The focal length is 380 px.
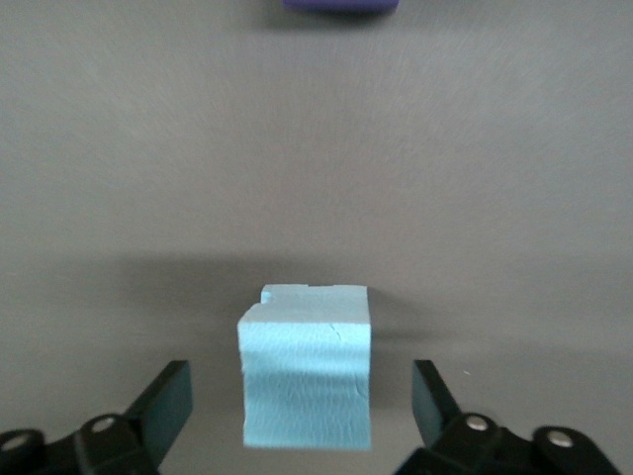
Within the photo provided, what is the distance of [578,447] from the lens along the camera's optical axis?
9.2cm

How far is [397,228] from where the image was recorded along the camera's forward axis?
0.744 feet

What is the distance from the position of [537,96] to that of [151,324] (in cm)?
26.7

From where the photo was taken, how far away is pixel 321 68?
0.22 metres

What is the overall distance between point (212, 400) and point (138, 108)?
18.6 centimetres

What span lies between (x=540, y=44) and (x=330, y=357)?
0.20 meters

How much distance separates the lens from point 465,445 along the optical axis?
0.10m

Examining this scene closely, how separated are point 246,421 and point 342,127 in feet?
0.52

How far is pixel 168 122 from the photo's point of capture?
0.733 feet

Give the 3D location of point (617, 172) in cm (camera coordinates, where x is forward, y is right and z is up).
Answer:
(21.8, 17.2, 3.8)

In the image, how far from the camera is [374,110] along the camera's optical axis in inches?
8.59

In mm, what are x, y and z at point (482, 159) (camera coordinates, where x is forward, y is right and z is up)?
(220, 94, 46)

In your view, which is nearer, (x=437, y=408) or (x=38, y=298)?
(x=437, y=408)

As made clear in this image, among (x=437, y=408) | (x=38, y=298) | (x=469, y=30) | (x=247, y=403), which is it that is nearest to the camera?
(x=437, y=408)

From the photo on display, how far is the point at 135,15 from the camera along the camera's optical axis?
0.22 m

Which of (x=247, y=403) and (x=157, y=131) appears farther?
(x=157, y=131)

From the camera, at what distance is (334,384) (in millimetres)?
155

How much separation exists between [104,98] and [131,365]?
0.545ft

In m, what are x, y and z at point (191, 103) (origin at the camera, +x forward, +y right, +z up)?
(0.222, -0.074, 0.079)

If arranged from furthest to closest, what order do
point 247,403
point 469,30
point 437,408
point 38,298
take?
point 38,298
point 469,30
point 247,403
point 437,408

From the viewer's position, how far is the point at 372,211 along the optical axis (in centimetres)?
22.6

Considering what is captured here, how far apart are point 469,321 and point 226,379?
0.514ft

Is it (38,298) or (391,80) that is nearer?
(391,80)
